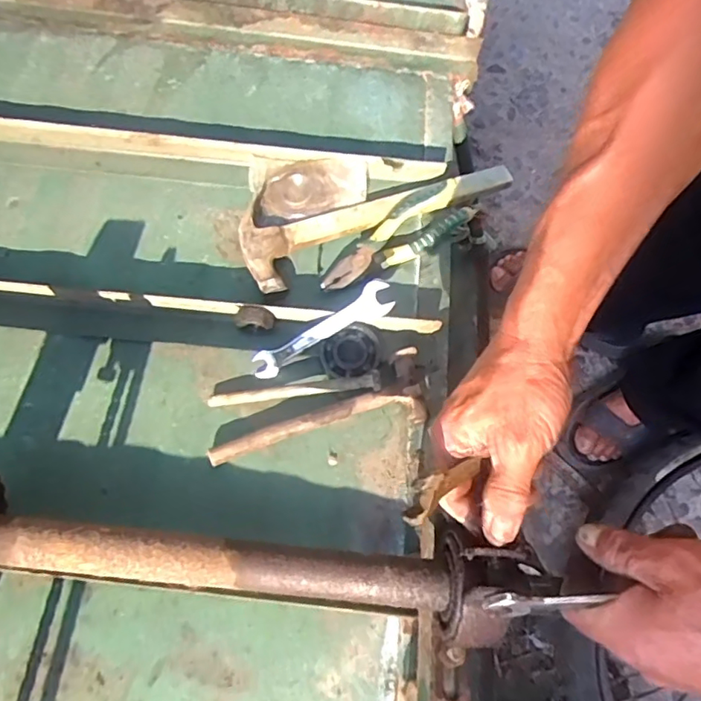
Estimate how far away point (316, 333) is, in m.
0.55
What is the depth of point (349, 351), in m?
0.55
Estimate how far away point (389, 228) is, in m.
0.59
